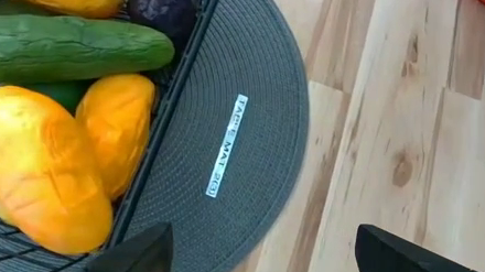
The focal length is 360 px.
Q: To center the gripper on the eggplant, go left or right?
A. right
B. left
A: B
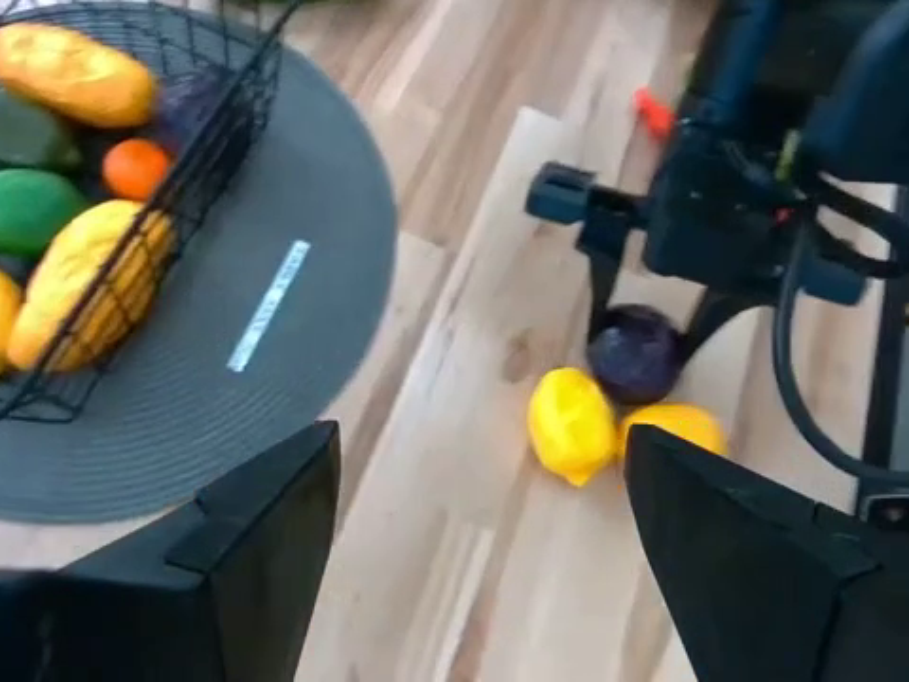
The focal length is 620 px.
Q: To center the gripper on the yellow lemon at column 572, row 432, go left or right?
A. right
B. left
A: A
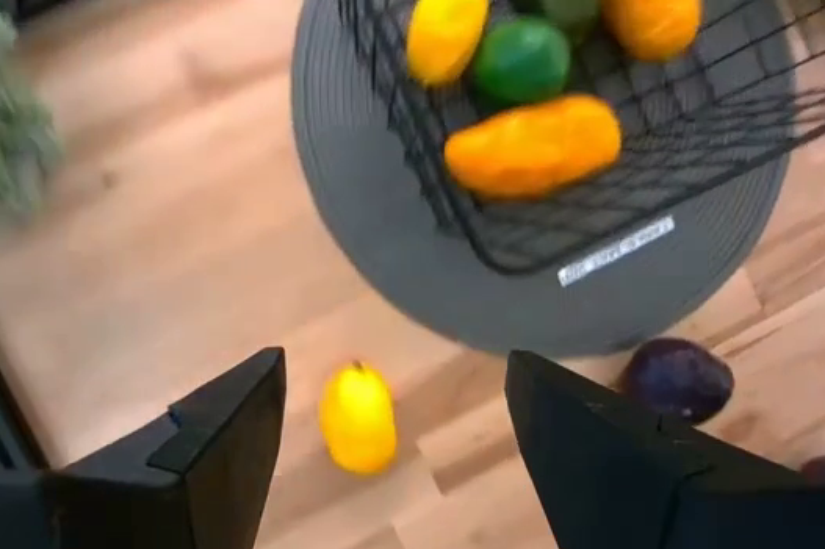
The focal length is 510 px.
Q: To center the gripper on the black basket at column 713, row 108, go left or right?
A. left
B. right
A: B
